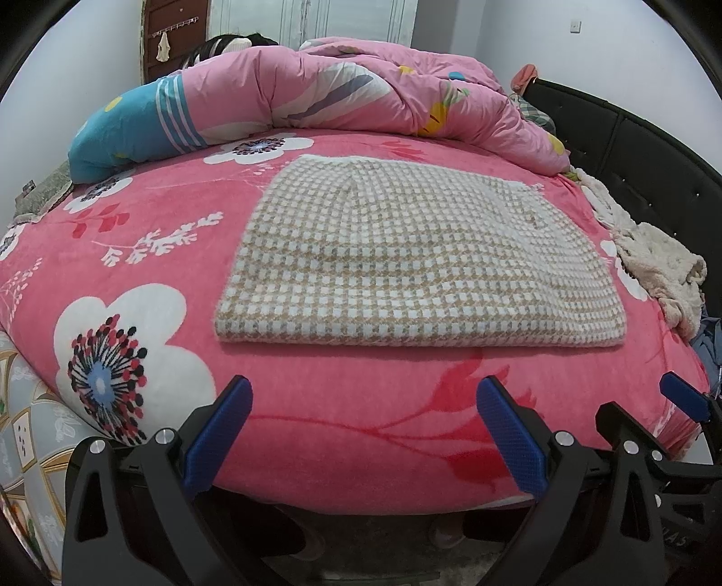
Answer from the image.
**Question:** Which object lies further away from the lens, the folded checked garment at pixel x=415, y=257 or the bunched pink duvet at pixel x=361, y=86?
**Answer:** That's the bunched pink duvet.

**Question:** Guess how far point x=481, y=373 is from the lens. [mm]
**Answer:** Roughly 211 millimeters.

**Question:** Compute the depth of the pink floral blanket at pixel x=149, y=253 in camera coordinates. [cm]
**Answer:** It's about 26.4 centimeters away.

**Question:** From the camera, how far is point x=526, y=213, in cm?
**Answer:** About 32.0 centimeters.

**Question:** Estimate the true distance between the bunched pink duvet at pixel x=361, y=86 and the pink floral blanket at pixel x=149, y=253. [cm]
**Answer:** About 63.2 centimeters apart.

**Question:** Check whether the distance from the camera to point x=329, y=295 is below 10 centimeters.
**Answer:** no

